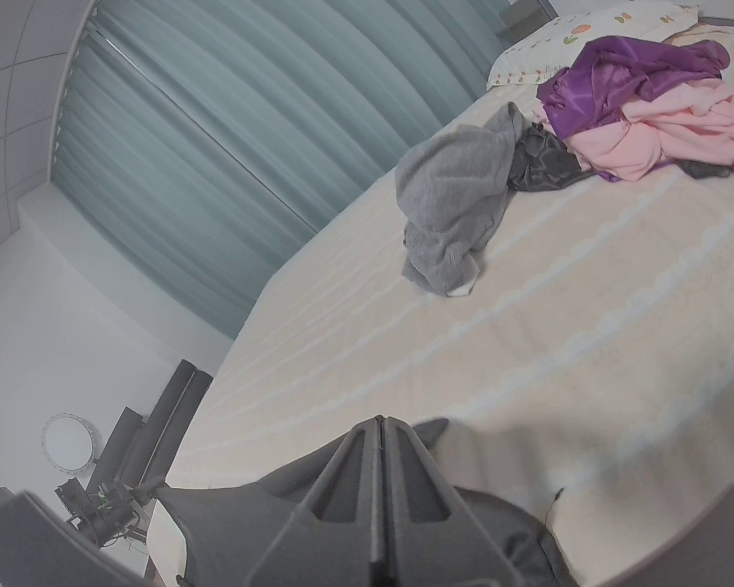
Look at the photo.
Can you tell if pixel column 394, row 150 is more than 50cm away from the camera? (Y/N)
Y
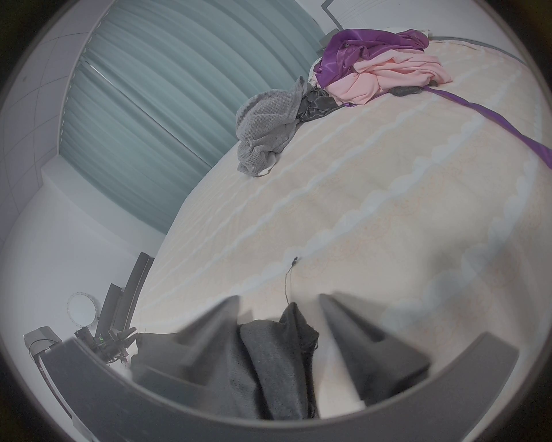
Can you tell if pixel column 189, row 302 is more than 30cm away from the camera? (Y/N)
N
